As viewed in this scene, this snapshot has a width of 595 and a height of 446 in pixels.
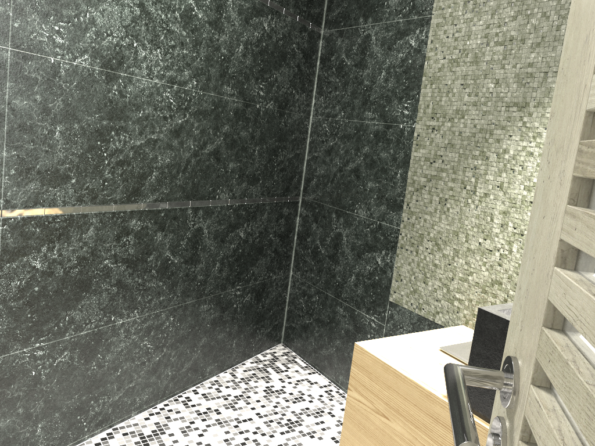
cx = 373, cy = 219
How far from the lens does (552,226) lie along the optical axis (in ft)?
1.83

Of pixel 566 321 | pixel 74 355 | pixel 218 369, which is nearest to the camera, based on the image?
pixel 566 321

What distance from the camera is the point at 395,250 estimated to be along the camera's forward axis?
2.76 meters

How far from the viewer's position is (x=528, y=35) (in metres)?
2.15

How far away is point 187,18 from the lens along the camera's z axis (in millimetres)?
2338

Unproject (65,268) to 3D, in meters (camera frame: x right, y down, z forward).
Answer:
(-1.23, 0.20, 2.03)

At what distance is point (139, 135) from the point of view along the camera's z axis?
2.23m

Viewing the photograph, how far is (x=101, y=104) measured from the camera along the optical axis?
6.67ft

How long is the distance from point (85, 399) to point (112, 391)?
0.14 metres

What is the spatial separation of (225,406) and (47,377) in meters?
0.93

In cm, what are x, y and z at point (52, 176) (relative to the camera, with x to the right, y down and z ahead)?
(-121, -16, 190)

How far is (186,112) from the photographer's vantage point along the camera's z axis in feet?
8.00

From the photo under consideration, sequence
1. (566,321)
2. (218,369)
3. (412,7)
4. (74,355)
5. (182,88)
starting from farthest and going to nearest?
(218,369) → (412,7) → (182,88) → (74,355) → (566,321)

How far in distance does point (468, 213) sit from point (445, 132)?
43 cm

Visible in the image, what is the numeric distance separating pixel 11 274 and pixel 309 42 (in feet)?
7.08

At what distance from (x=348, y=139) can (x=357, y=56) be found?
0.50 meters

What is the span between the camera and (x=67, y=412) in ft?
7.09

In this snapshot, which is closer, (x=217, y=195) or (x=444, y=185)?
(x=444, y=185)

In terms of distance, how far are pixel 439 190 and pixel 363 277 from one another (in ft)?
2.51

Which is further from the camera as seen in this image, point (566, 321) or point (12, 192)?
point (12, 192)

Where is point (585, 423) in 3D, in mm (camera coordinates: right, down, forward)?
(163, 157, 391)

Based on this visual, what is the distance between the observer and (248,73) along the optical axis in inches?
110

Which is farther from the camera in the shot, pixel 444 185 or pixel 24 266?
pixel 444 185
